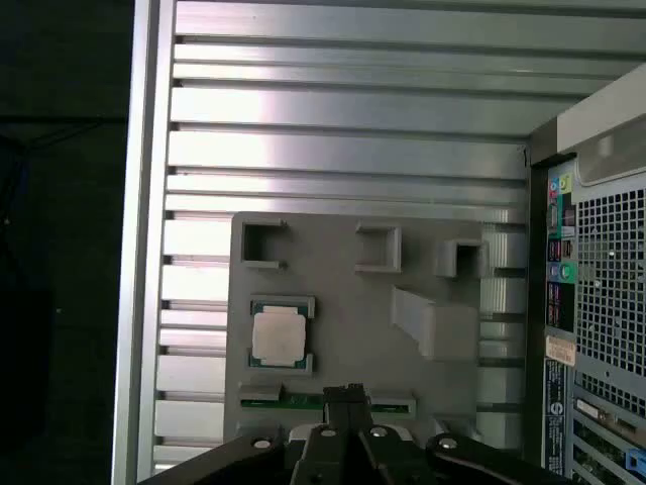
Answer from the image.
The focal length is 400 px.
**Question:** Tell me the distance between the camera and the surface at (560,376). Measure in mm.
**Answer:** 327 mm

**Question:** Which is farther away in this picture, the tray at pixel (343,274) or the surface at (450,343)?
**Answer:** The tray at pixel (343,274)

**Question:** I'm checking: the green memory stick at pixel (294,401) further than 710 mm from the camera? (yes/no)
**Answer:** No

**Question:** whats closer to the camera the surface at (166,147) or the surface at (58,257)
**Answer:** The surface at (166,147)

